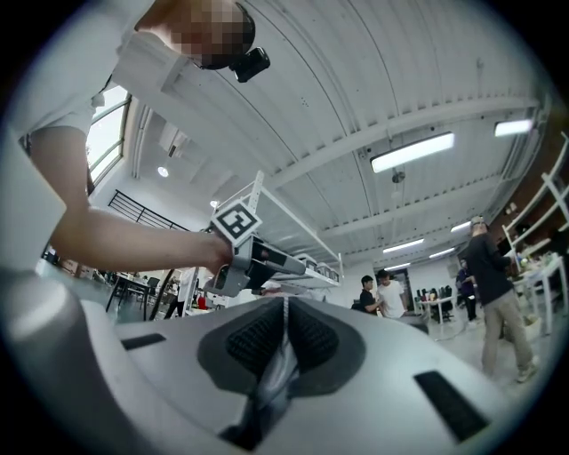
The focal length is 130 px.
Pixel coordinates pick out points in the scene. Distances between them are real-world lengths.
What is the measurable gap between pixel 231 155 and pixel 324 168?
1.319 metres

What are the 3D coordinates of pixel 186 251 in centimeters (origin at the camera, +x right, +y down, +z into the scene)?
(-15.4, 3.6, 17.8)

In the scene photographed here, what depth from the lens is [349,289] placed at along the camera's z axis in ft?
15.234

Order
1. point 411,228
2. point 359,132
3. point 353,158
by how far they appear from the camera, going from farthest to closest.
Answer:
1. point 411,228
2. point 353,158
3. point 359,132

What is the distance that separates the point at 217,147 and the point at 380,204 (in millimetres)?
2980

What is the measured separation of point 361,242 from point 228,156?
154.86 inches

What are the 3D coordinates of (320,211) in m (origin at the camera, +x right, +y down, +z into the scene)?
(0.708, -0.344, 2.702)

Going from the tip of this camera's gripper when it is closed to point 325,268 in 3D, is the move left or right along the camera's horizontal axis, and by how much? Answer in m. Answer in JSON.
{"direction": "right", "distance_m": 0.537}

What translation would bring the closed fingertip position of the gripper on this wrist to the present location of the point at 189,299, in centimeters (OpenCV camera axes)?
(-69.0, 46.4, 67.4)

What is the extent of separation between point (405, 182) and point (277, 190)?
7.415ft

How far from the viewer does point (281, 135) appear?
4.836 ft

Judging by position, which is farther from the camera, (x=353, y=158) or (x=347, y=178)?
(x=347, y=178)

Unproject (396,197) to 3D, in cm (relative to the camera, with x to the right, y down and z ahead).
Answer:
(210.8, -57.7, 212.1)

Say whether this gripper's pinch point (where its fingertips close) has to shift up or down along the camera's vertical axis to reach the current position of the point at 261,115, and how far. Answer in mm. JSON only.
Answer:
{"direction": "up", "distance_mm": 1336}

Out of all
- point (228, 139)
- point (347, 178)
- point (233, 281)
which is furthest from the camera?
point (347, 178)

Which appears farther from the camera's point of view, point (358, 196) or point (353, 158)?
point (358, 196)

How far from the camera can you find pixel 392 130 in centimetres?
105.8

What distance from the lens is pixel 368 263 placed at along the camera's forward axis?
452.8 cm

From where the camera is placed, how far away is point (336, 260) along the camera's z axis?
2159 millimetres

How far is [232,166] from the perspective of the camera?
1.620 m

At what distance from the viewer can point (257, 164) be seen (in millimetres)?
1843

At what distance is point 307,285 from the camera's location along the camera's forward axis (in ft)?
6.098

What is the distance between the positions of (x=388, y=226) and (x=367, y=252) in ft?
4.782

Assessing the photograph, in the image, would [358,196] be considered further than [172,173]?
No

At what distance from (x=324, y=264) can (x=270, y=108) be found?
6.551ft

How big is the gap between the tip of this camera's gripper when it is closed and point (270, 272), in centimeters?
13.6

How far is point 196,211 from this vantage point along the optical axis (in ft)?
20.130
